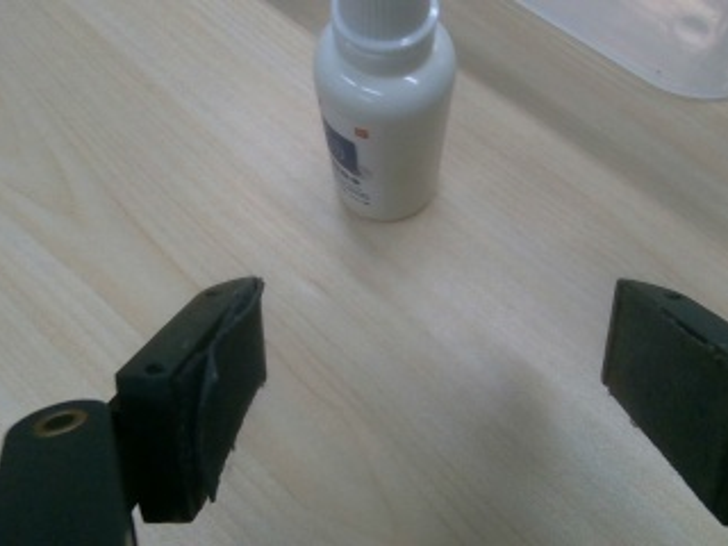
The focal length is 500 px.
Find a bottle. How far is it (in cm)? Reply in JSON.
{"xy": [381, 108], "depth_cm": 9.8}
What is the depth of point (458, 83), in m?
0.162
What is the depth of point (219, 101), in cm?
16.1
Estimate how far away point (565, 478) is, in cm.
12.3
